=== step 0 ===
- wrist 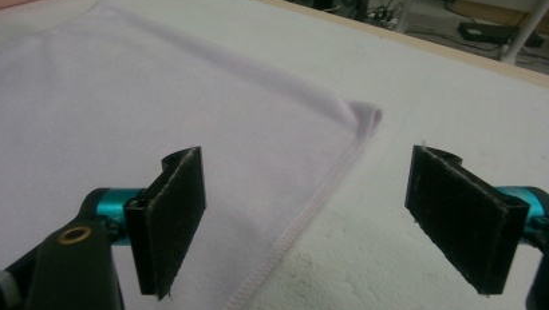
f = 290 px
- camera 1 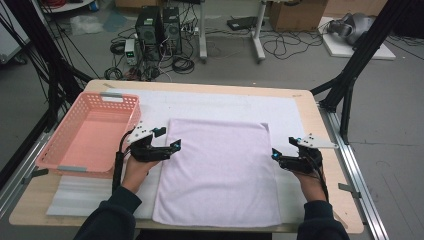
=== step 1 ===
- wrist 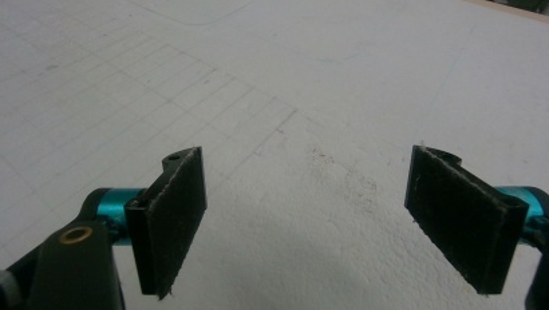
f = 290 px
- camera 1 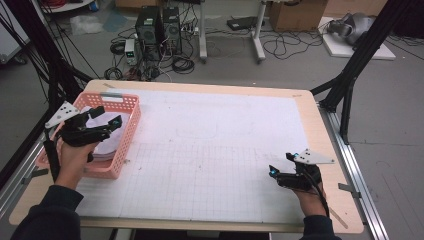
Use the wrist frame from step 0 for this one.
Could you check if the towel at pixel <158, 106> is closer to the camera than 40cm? Yes.
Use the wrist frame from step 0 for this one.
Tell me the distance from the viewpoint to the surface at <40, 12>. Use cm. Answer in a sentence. The depth at the surface at <40, 12> is 37.2cm.
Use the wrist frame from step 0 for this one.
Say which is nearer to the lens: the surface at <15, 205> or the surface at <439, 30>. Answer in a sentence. The surface at <15, 205> and the surface at <439, 30> differ in depth, and the closer of them is the surface at <15, 205>.
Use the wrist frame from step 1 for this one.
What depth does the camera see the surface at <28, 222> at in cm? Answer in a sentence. From the lens, the surface at <28, 222> is about 14.8cm away.
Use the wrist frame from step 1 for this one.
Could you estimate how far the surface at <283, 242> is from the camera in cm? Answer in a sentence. The depth of the surface at <283, 242> is 14.4cm.
